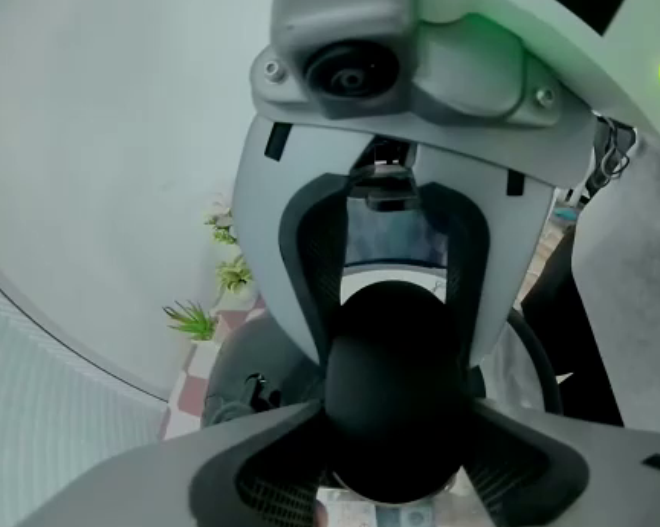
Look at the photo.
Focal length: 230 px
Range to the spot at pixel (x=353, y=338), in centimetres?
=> ~9.5 cm
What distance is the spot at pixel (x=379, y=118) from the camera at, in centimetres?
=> ~6.9 cm
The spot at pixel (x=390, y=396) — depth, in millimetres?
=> ~75 mm
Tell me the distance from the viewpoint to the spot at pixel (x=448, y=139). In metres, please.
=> ~0.065 m
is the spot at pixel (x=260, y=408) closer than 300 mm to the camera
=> Yep
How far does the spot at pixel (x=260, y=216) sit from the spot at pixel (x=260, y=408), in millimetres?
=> ~96 mm
